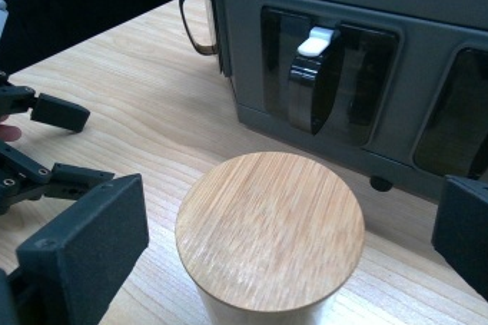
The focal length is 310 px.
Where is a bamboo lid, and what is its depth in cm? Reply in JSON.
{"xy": [271, 225], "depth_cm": 10.3}
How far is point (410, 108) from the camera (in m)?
0.17
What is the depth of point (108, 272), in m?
0.07
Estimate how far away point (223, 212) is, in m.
0.11
